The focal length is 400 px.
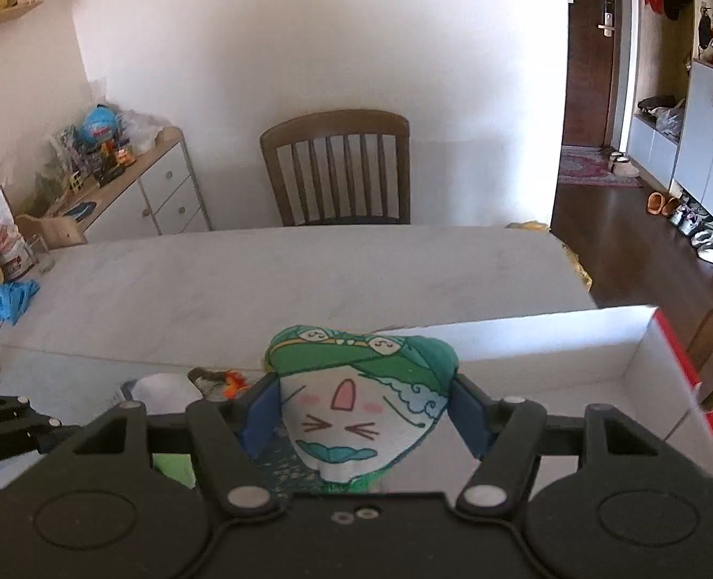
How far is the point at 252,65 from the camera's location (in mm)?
1066

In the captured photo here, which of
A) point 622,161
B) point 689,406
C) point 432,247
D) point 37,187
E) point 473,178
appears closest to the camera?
point 689,406

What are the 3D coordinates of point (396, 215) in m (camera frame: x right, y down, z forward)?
(0.130, -0.243, 1.294)

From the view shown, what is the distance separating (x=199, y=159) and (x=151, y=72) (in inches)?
14.57

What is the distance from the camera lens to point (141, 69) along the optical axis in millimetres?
1058

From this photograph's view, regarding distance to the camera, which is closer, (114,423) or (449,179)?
(114,423)

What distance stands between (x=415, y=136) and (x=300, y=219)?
0.468 m

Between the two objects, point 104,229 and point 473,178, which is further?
point 473,178

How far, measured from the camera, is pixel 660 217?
187.5 centimetres

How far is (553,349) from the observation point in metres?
0.337

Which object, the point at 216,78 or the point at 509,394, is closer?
the point at 509,394

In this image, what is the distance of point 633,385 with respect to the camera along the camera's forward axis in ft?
1.105

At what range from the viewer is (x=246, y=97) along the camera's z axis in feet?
3.730

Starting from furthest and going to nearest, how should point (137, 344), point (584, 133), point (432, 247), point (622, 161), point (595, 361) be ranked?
point (584, 133) → point (622, 161) → point (432, 247) → point (137, 344) → point (595, 361)

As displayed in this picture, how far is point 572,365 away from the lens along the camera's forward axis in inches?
13.85

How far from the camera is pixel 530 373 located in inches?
14.08

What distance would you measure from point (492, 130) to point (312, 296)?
943 millimetres

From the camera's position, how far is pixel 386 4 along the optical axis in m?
0.925

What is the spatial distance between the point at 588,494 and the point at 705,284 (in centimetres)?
216.5

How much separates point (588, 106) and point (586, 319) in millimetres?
2871

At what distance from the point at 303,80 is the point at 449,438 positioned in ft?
3.618

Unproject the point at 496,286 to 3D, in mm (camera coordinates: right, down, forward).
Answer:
(184, -4, 508)

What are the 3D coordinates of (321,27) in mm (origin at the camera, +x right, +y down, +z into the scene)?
(-107, -760, 981)
